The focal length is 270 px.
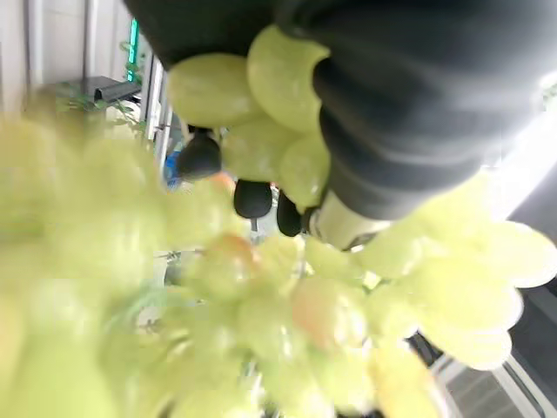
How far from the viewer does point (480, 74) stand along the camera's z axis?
41mm

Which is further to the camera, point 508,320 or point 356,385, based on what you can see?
point 356,385

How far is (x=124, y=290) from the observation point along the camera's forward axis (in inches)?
3.88

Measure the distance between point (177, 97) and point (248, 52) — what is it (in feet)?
0.078

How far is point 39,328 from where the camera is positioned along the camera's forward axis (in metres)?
0.083

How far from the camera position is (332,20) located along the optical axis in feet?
0.156

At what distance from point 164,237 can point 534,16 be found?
0.113 metres

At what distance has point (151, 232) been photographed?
0.335 ft

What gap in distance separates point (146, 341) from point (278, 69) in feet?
0.344

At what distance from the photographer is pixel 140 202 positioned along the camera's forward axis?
0.100m

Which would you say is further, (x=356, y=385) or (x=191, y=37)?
(x=356, y=385)

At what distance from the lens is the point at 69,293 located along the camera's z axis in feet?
0.286

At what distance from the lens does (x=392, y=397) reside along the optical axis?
11.6 cm

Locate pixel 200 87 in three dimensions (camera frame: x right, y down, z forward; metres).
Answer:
(-0.023, -0.038, 0.076)

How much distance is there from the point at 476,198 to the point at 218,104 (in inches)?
3.11

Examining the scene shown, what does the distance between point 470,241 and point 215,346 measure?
0.099 metres

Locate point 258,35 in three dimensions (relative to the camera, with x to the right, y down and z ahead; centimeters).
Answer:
(-0.6, -4.6, 6.7)

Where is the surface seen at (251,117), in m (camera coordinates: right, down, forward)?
(-0.010, -0.032, 0.082)

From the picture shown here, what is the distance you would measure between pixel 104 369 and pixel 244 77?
0.104 m

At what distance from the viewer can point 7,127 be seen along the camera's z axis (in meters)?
0.092
